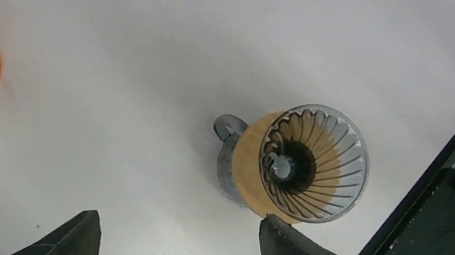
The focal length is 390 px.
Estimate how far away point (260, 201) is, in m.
0.405
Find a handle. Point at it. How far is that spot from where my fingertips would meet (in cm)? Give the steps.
Where the fingertips would meet: at (177, 225), depth ~ 14.9 cm
Handle: at (228, 125), depth ~ 49.7 cm
Ahead = object depth - fingertip depth = 49.7 - 14.9 = 34.8 cm
Right of the fingertips ~ 6.7 cm
Down from the fingertips ~ -8.0 cm
Straight-line distance = sqrt(ahead**2 + right**2 + down**2) = sqrt(34.8**2 + 6.7**2 + (-8.0)**2) = 36.3 cm
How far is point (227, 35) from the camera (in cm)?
52.6
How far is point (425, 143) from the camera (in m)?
0.561
